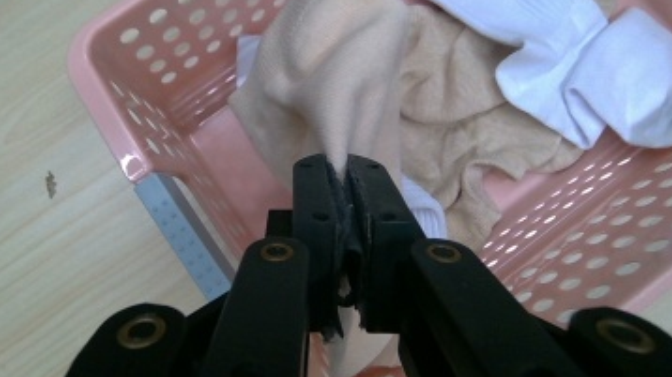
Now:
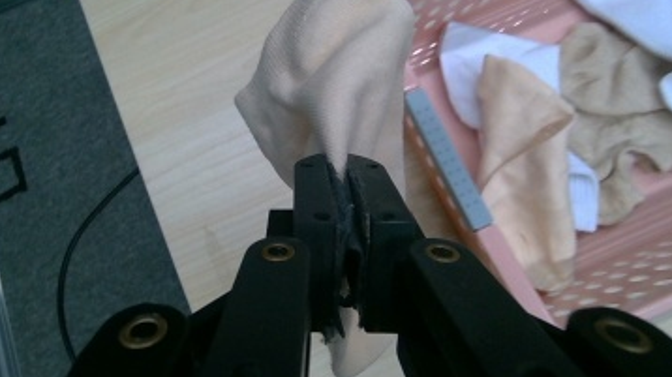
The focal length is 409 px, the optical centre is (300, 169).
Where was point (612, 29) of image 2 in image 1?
[439, 8]
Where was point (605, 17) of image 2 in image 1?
out of view
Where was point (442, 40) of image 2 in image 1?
[236, 62]
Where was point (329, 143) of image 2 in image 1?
moved
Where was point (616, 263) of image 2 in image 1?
hidden
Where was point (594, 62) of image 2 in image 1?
[422, 57]
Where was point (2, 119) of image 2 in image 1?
out of view
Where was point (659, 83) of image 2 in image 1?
[495, 73]
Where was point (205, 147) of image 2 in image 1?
out of view
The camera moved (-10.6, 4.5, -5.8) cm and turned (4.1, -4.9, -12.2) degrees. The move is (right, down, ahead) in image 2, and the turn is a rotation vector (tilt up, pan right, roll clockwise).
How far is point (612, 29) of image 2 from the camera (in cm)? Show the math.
Same point in image 1: (439, 8)
Lens distortion: small
Without the rotation = (439, 8) rotated by (-4.1, 4.9, 12.2) degrees = (504, 72)
Parallax in x = 504 - 612 = -108 px
Pixels from centre = 504 - 300 = 204 px
Depth = (focal length · move right - pixels from centre · move ahead) / parallax = (409 · (-10.6) - 204 · (-5.8)) / (-108) = (-4335.4 - (-1183.2)) / (-108) = -3152.2 / (-108) = 29.2 cm
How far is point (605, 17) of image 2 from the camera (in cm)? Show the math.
Same point in image 1: out of view, so can't triangulate
Depth by eye ≈ 28.6 cm
